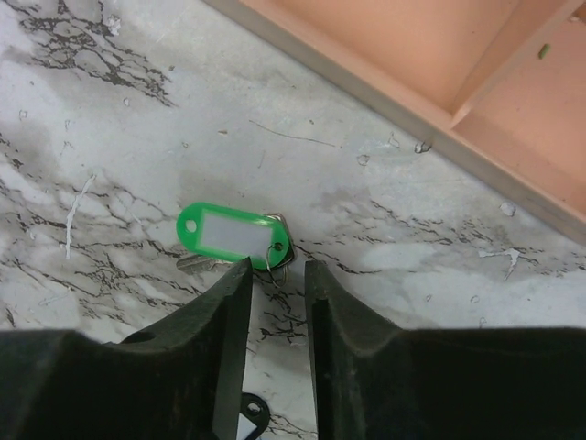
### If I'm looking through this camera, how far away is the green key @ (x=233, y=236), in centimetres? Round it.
approx. 15 centimetres

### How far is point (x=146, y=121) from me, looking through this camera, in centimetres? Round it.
approx. 15 centimetres

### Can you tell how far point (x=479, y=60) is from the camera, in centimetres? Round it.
approx. 11 centimetres

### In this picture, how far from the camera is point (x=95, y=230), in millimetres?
approx. 162 millimetres

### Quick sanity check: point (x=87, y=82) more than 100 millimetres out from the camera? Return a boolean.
true

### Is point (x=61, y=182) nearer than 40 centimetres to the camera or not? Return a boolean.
true

